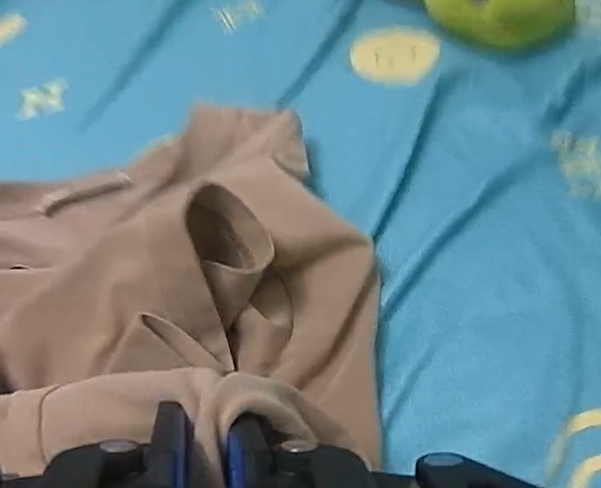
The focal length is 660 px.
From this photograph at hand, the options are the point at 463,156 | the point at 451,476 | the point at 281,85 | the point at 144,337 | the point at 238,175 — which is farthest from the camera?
the point at 281,85

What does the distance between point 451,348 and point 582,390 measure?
0.201ft

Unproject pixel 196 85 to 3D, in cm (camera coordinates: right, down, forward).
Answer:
(-7.5, -11.8, 47.9)

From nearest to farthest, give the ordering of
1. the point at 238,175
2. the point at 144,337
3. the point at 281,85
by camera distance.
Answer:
the point at 144,337, the point at 238,175, the point at 281,85

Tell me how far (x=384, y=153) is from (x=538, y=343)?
0.153m

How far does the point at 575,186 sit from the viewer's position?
0.361m

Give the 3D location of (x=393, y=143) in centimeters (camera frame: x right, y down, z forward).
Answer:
(5.6, -5.9, 38.7)

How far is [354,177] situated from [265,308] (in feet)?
0.415

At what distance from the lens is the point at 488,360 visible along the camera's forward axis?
0.274 m

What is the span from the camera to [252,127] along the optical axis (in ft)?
1.197

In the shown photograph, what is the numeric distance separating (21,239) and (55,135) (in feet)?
0.478

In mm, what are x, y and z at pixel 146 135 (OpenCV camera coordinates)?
(-105, -76, 446)

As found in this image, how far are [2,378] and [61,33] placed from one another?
46.4cm

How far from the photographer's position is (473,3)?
0.449 metres

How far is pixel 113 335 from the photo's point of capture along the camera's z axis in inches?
10.19

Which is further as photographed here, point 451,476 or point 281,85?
point 281,85

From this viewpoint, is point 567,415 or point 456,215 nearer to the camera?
point 567,415

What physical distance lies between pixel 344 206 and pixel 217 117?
0.288 feet

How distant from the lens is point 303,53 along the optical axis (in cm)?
47.8

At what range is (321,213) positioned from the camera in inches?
11.67

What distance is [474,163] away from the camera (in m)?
0.369

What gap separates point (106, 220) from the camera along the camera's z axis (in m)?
0.369

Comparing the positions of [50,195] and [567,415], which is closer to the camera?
[567,415]
